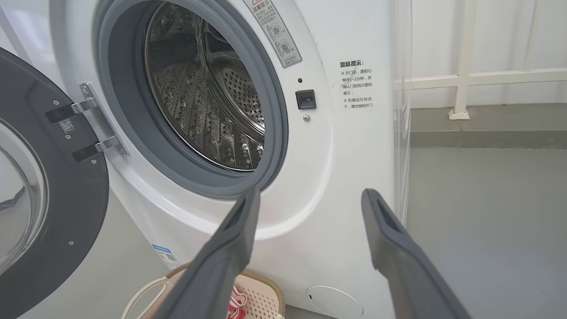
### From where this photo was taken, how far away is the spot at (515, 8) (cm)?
Close to 70.8 centimeters.

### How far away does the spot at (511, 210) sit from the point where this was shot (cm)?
About 60.5 centimeters.

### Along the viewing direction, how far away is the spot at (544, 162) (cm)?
Estimated at 70.8 centimeters.

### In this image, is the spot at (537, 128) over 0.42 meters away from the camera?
yes

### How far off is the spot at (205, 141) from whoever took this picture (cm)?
Somewhere near 58.8 centimeters.

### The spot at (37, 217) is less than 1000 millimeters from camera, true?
yes

